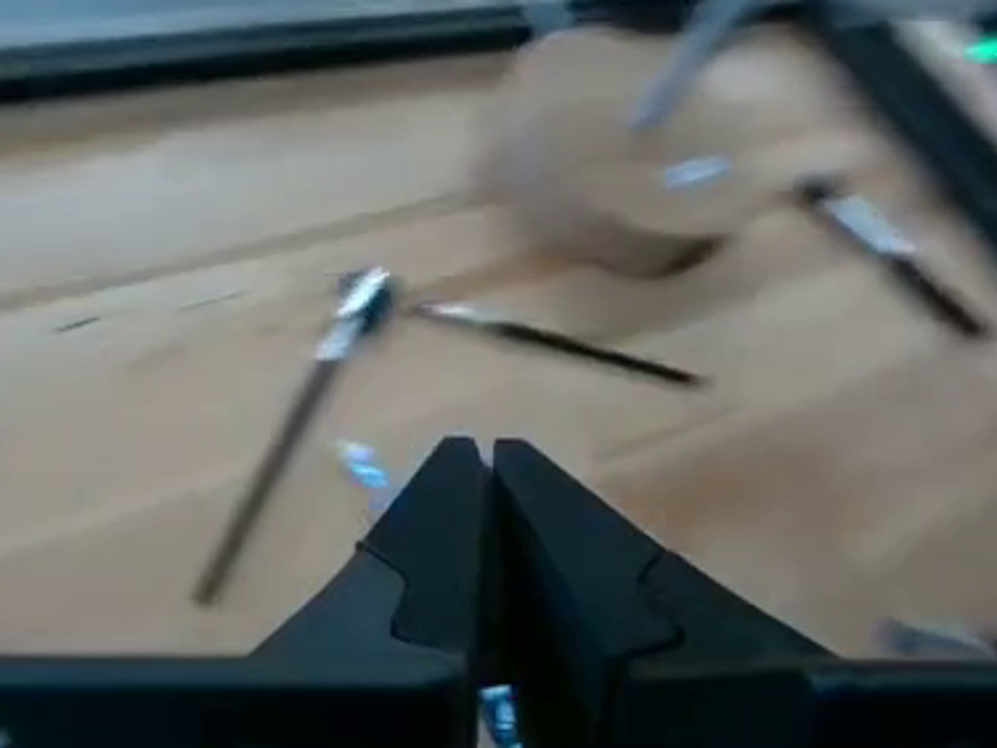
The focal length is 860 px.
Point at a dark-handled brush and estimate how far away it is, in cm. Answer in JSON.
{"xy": [844, 208], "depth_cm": 50.8}
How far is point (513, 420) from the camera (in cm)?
35.9
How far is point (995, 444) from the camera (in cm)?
45.3
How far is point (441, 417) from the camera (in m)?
0.348
